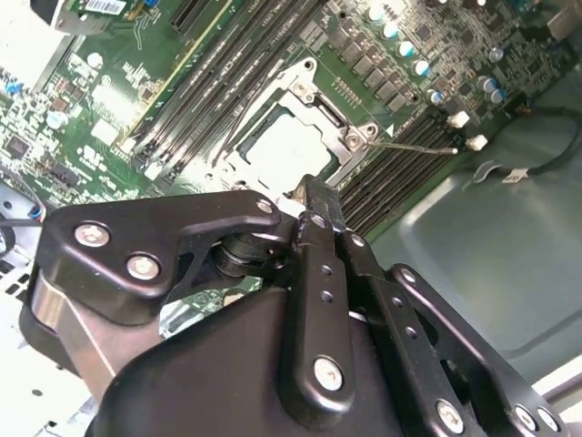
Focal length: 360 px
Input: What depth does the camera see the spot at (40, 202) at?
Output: It's 23.1 cm away.
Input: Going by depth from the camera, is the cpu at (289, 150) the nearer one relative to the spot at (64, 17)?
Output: No
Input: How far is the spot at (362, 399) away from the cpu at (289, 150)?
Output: I get 17.9 cm.
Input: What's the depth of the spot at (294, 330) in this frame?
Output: The spot at (294, 330) sits about 7.0 cm away.
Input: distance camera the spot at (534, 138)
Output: About 21.0 cm from the camera.
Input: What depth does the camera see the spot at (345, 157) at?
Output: Estimated at 23.3 cm.
